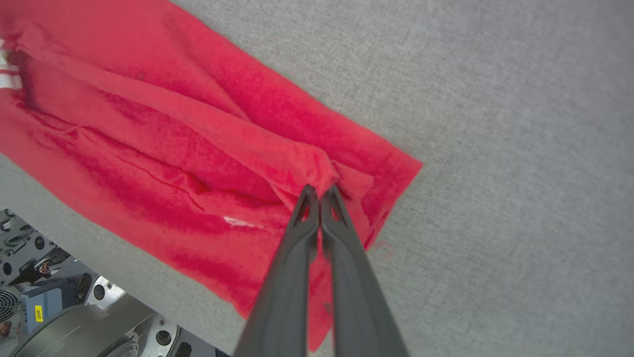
Q: Guess how far the surface at (200, 282) is from the lens.
A: Around 16.2cm.
Q: What's the camera's distance to the surface at (254, 60)?
A: 15.4cm from the camera.
Q: the surface at (448, 163) further than 27cm from cam
A: no
Q: How far from the camera would you say the surface at (448, 321) is?
A: It's about 14.9cm away.
Q: How far is the surface at (448, 321) from the surface at (448, 163)?
A: Straight line: 9.9cm.
Q: Can you tell how far the surface at (237, 44) is from the camera?
A: It's roughly 15.7cm from the lens.
Q: Please compute the straight-line distance between the surface at (200, 282) and the surface at (237, 44).
A: Looks like 16.0cm.
Q: Find the distance between the surface at (188, 214) and the camera.
A: The depth is 16.0cm.
